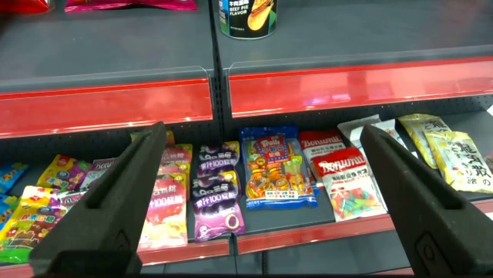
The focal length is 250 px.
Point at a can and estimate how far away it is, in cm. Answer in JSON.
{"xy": [247, 15], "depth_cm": 25.8}
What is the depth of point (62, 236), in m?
0.066
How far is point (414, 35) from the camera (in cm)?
27.1
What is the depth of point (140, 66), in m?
0.234
